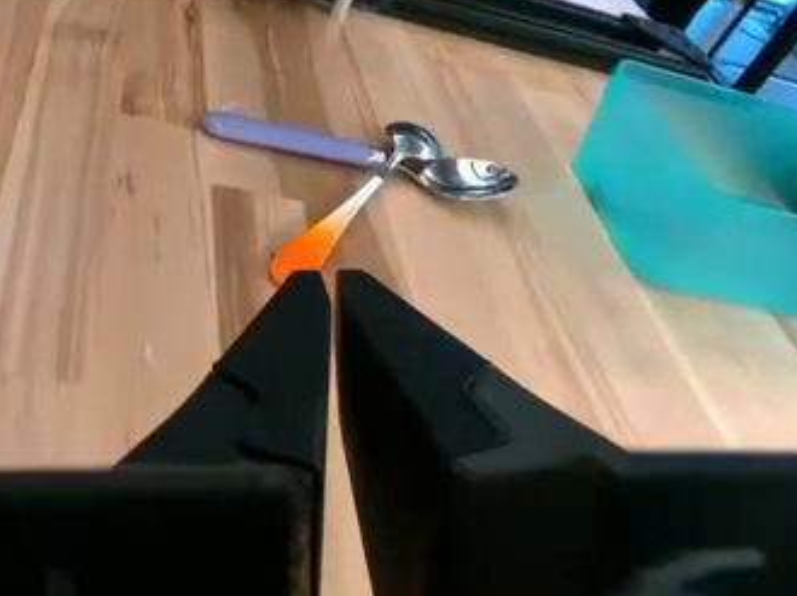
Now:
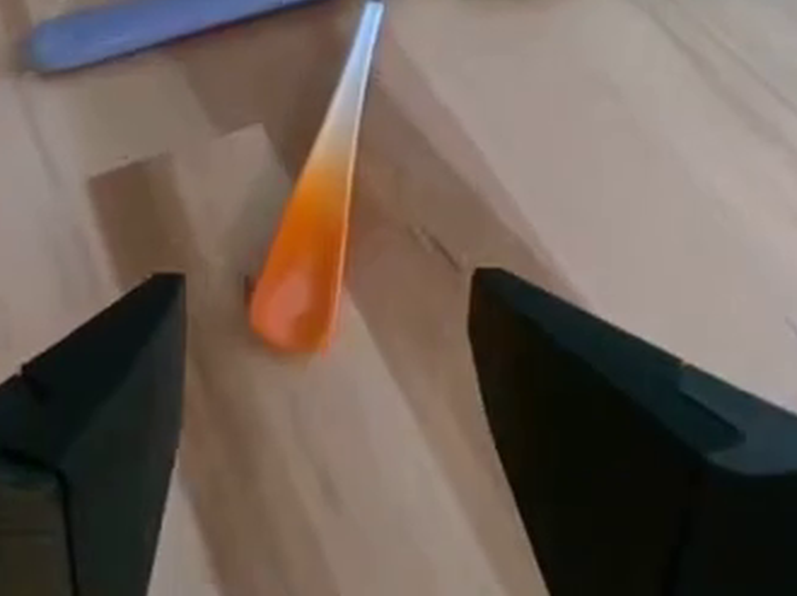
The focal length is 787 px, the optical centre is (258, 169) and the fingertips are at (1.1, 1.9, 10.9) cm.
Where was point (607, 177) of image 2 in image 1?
[457, 299]
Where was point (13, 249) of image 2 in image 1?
[170, 195]
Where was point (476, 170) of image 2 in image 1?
[398, 271]
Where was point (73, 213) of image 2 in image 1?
[202, 195]
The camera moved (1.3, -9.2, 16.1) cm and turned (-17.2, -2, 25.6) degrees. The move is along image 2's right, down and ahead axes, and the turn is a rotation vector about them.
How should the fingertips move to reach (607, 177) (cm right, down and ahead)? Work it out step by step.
Match in image 1: (457, 299)
Lens distortion: small
With the camera's turn undone = (457, 299) rotated by (17.2, 2, -25.6) degrees = (473, -39)
Parallax in y = -39 - 177 = -216 px
Pixels from centre = -39 - 169 = -208 px
Depth = (focal length * move down - pixels from centre * move ahead) / parallax = (787 * (-9.2) - (-208) * 16.1) / (-216) = (-7240.4 - (-3348.8)) / (-216) = -3891.6 / (-216) = 18.0 cm
Right of the camera = (x - centre x) * depth / focal length = (607 - 258) * 18.0 / 787 = 8.0 cm
Down from the camera = (y - centre y) * depth / focal length = (177 - 169) * 18.0 / 787 = 0.2 cm
From the fingertips = (right, down, depth) - fingertips = (8.0, 0.2, 18.0) - (1.1, 1.9, 10.9) = (6.9, -1.7, 7.1) cm
Is that point where the fingertips would close? no
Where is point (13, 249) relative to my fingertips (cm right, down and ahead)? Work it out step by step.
Match in image 1: (170, 195)
Lens distortion: small
With the camera's turn undone = (170, 195) rotated by (17.2, 2, -25.6) degrees = (162, -7)
Parallax in y = -7 - 249 = -256 px
Pixels from centre = -7 - 169 = -176 px
Depth = (focal length * move down - pixels from centre * move ahead) / parallax = (787 * (-9.2) - (-176) * 16.1) / (-256) = (-7240.4 - (-2833.6)) / (-256) = -4406.8 / (-256) = 17.2 cm
Right of the camera = (x - centre x) * depth / focal length = (13 - 258) * 17.2 / 787 = -5.4 cm
Down from the camera = (y - centre y) * depth / focal length = (249 - 169) * 17.2 / 787 = 1.7 cm
From the fingertips = (right, down, depth) - fingertips = (-5.4, 1.7, 17.2) - (1.1, 1.9, 10.9) = (-6.5, -0.2, 6.3) cm
Is that point where the fingertips would close? no
